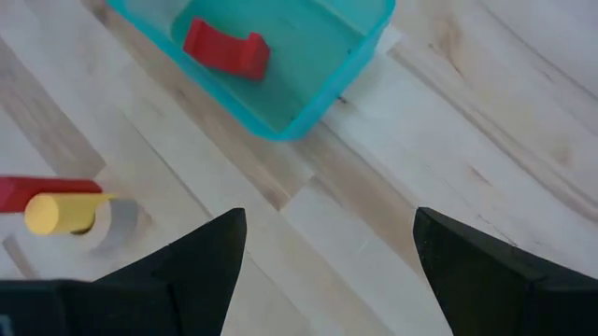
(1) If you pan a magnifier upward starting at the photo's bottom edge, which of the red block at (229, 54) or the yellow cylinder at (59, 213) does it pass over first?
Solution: The yellow cylinder.
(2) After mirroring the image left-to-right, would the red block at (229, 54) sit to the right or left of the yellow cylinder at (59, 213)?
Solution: Left.
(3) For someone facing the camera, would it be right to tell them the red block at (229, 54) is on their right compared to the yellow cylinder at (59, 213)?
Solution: No.
